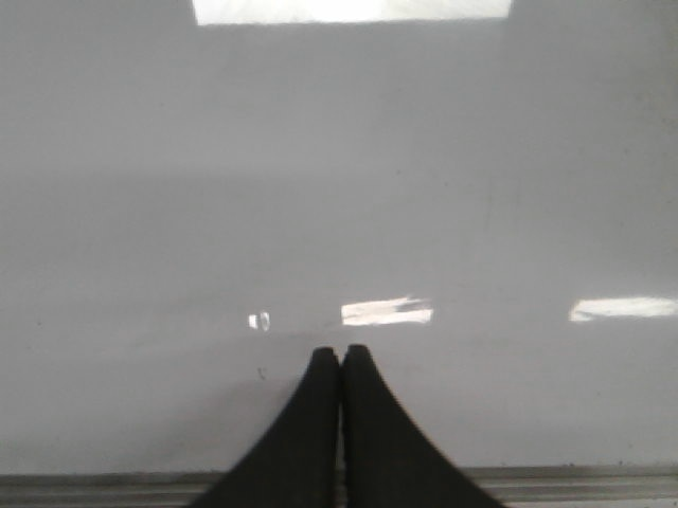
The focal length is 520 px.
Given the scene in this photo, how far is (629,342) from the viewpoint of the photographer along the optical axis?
14.9 cm

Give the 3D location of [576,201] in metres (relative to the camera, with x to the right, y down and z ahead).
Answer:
(0.069, -0.012, 0.154)

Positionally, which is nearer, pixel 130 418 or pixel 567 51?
pixel 130 418

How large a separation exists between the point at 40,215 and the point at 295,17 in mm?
91

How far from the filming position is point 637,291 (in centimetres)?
15.1

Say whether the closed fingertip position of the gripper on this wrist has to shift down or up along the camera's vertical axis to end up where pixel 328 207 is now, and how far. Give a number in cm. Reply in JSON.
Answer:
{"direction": "up", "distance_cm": 4.2}

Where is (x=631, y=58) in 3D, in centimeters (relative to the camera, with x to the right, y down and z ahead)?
(8.8, -5.6, 16.0)

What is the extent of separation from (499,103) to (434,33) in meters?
0.029

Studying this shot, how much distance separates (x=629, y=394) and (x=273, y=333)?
0.102 metres

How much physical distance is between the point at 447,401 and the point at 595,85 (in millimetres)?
105

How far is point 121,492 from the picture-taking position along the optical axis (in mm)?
135

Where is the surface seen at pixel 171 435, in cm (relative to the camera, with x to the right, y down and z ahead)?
(-4.6, 5.1, 13.8)

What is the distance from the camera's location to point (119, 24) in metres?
0.150

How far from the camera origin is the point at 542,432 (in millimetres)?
152

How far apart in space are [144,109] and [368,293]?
0.272 feet

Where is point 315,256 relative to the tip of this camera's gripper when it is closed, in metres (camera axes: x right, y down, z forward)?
(-0.009, -0.028, 0.036)

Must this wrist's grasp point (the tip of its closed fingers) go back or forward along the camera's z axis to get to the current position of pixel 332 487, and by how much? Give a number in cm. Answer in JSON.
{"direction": "back", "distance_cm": 5.1}

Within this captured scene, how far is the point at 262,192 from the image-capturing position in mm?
153

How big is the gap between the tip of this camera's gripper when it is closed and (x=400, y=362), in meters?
0.038

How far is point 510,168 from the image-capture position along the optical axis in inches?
6.04

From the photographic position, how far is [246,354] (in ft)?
0.489

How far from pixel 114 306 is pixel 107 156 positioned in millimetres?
42

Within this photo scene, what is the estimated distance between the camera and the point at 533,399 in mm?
153
